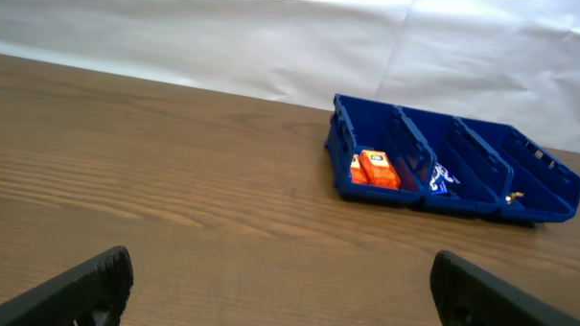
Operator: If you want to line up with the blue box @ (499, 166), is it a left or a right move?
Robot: Right.
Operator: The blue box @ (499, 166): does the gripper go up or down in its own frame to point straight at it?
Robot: Down.
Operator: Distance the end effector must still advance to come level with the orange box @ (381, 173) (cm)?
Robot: 28.6 cm.
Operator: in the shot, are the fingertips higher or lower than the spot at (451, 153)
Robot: Lower.
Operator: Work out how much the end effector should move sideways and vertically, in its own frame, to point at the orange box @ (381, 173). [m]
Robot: Right 0.119 m and down 0.127 m.
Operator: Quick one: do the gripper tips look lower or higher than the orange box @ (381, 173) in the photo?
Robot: Lower.
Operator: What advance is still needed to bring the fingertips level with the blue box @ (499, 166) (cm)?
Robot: 27.5 cm.
